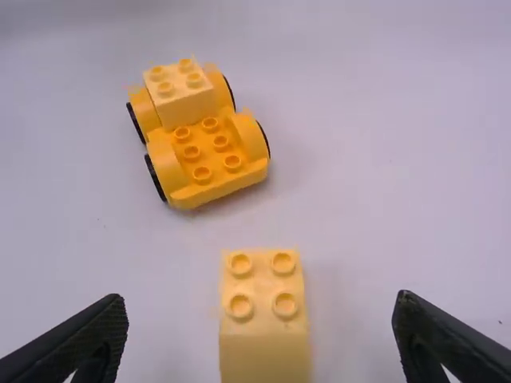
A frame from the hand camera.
Based on this wrist cam shot, is the yellow block at [210, 159] left of where the TCP is now?
Options: Yes | No
Yes
How far forward, along the gripper's axis, is the yellow block at [210, 159] from the tips of the jaws?
Options: 3 inches | 5 inches
3 inches
